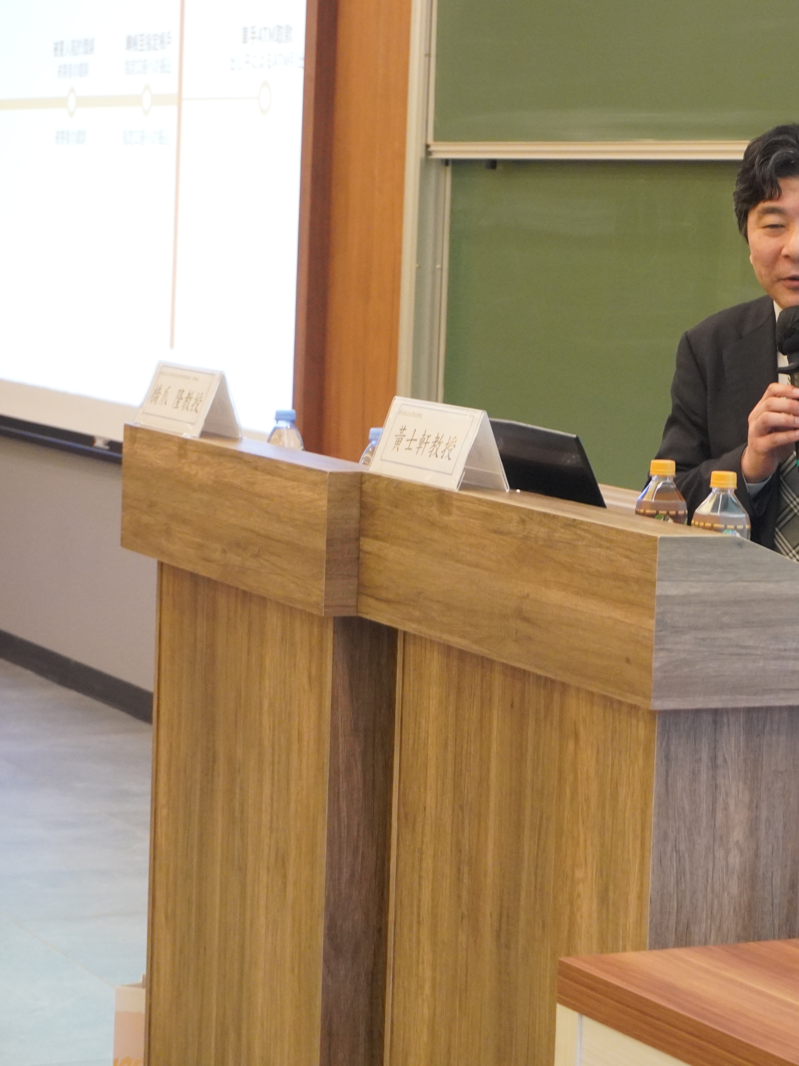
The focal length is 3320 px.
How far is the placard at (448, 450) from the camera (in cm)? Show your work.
Opposite edges: (369, 465), (509, 487)
Actual size ≈ 19.5 cm
Apparent size = √((509 − 369)² + (487 − 465)²) = 142 px
Depth = focal length × actual size ÷ apparent size = 3320 × 19.5 ÷ 142 = 455.9 cm
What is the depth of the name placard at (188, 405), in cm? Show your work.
Opposite edges: (136, 418), (236, 418)
Actual size ≈ 15.8 cm
Apparent size = 236 − 136 = 100 px
Depth = focal length × actual size ÷ apparent size = 3320 × 15.8 ÷ 100 = 524.6 cm
